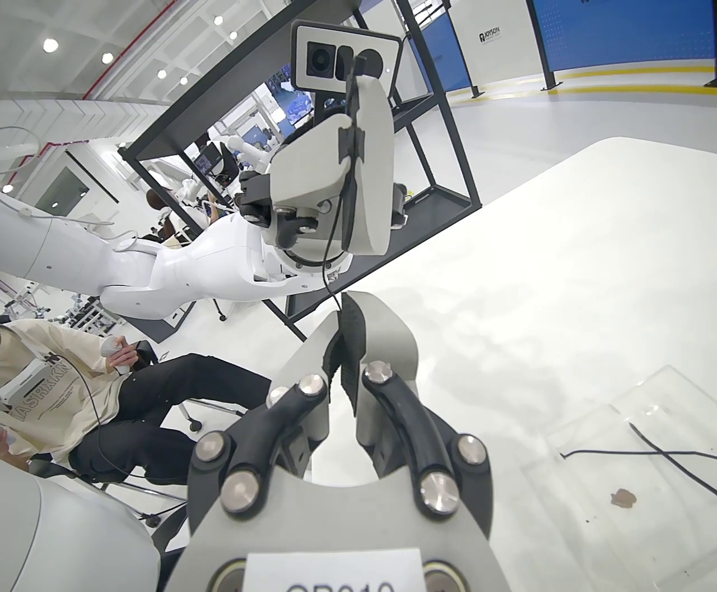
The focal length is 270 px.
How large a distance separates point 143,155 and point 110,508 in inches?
32.98

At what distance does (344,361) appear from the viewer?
4.32 inches

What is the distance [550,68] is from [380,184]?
3.039m

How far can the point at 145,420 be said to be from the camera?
874 mm

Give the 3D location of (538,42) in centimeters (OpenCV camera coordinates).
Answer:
(148.4, -207.4, 183.3)

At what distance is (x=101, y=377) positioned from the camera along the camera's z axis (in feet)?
2.943

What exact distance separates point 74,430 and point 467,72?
13.673ft

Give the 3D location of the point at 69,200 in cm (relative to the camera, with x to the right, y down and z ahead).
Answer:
(-406.8, -153.4, 360.0)

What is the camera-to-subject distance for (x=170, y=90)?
415.1 centimetres

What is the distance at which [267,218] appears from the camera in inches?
5.33

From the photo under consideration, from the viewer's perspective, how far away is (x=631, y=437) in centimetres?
17.0

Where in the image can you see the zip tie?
[325, 266]

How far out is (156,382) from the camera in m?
0.857

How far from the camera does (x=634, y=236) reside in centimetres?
26.1

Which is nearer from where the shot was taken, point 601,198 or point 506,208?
point 601,198

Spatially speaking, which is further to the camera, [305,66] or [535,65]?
[535,65]

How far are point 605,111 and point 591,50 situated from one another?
590 millimetres

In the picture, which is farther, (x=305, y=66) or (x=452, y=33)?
(x=452, y=33)
